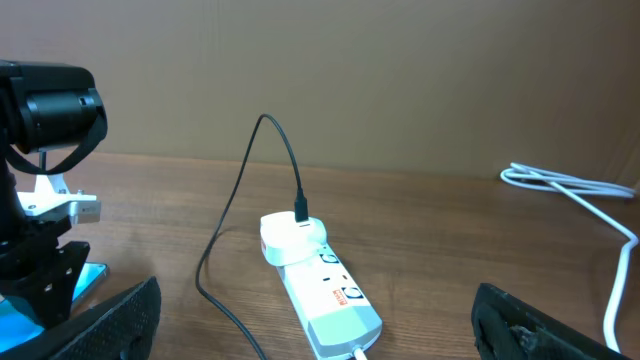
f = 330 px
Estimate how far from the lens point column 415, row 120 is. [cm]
60.0cm

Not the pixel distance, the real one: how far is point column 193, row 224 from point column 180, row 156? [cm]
26.9cm

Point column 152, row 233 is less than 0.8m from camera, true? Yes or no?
yes

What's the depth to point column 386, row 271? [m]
0.379m

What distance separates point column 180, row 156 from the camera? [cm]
66.8cm

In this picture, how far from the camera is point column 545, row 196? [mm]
565mm

